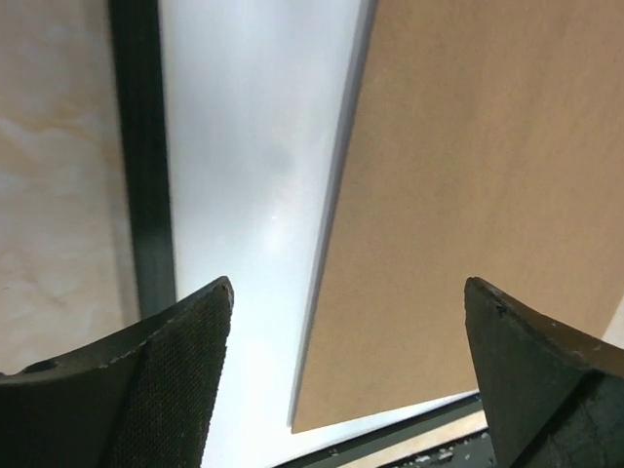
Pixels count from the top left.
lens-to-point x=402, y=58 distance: 19.5 centimetres
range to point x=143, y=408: 8.5 centimetres
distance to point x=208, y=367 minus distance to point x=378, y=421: -18.9 centimetres
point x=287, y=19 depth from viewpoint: 17.0 centimetres
